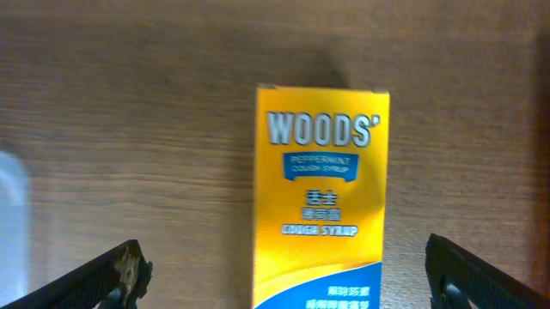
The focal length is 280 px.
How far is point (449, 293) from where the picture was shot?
0.08 m

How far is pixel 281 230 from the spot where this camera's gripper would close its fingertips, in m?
0.02

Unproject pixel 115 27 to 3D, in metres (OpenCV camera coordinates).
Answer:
(-0.089, -0.072, 0.156)

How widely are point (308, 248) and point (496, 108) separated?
13.8 centimetres

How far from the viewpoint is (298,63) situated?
0.516 feet

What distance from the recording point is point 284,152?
0.380 feet

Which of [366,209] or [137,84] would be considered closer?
[366,209]

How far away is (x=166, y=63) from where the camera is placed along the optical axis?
157 millimetres

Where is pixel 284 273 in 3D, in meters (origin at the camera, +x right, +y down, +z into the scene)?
(0.005, 0.050, 0.116)

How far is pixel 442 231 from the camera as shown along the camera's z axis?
16.0 centimetres

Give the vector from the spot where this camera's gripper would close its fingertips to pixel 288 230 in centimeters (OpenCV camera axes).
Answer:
(0.7, -0.3, 2.1)

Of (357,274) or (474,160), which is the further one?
(474,160)

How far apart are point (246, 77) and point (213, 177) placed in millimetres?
59

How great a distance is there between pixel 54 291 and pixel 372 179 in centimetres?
10.7

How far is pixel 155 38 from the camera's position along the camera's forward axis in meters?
0.16

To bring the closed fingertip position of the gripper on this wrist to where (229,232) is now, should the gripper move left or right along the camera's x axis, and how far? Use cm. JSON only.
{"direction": "left", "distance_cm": 2.4}

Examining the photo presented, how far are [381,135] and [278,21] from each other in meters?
0.09

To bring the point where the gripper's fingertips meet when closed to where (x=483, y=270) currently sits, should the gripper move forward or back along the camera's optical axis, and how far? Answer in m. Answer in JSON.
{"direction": "back", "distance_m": 0.025}

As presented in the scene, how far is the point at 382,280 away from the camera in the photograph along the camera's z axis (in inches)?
6.29

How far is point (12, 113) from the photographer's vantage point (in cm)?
15.6

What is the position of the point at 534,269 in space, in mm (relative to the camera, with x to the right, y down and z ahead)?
(152, 68, 161)

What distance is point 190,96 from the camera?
15.7 cm

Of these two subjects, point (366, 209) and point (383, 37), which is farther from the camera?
point (383, 37)

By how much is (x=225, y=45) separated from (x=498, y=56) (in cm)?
15.6

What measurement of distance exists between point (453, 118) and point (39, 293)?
0.625 feet
